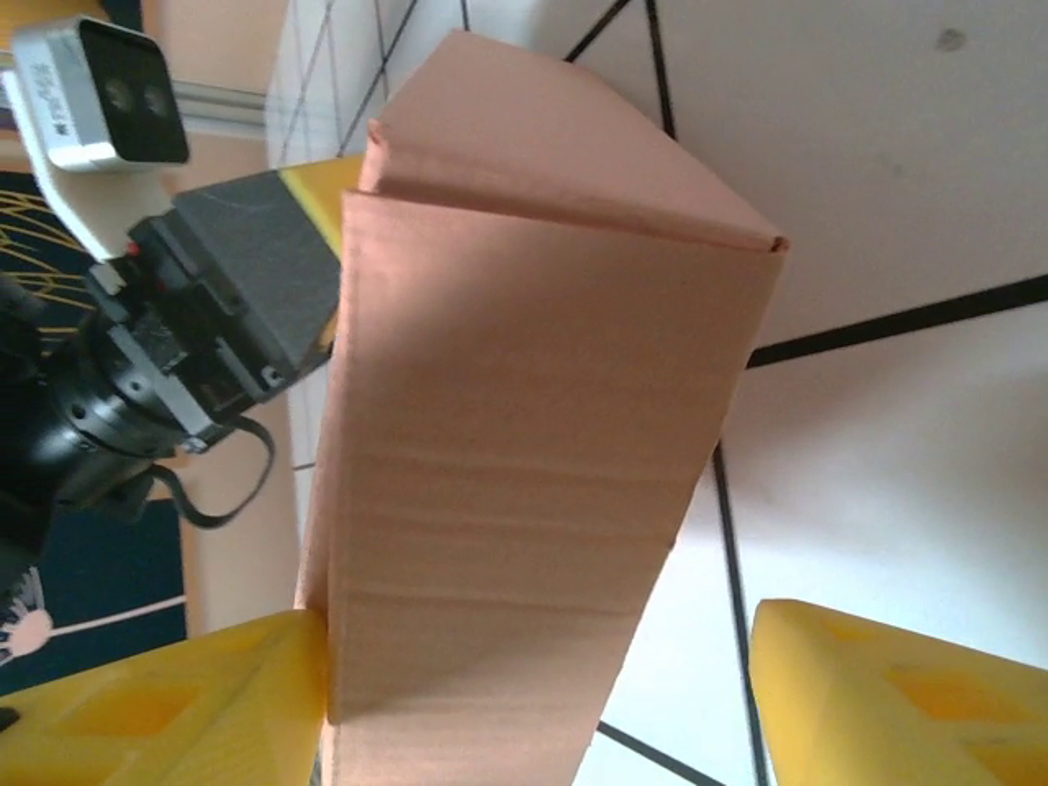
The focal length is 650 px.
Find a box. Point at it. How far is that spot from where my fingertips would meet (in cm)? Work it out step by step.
Where the fingertips would meet: pixel (537, 638), depth ≈ 9.3 cm
Box: pixel (524, 377), depth ≈ 6.8 cm
Forward = object depth − fingertip depth = 6.8 − 9.3 = -2.5 cm
Right of the fingertips ≈ -0.2 cm
Down from the fingertips ≈ -3.7 cm
Total distance = √(forward² + right² + down²) = √((-2.5)² + (-0.2)² + (-3.7)²) = 4.5 cm
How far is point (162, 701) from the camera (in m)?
0.071
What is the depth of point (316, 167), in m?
0.183
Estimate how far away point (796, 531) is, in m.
0.131
